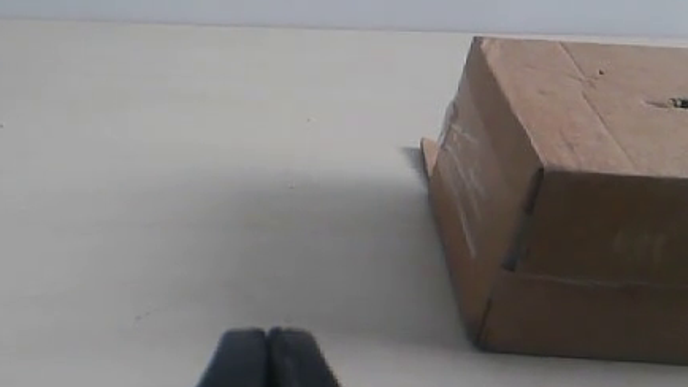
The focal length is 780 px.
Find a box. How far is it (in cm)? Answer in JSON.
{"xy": [619, 230], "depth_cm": 32.7}
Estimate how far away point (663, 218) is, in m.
0.323
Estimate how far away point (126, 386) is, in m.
0.342
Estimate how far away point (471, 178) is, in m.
0.396
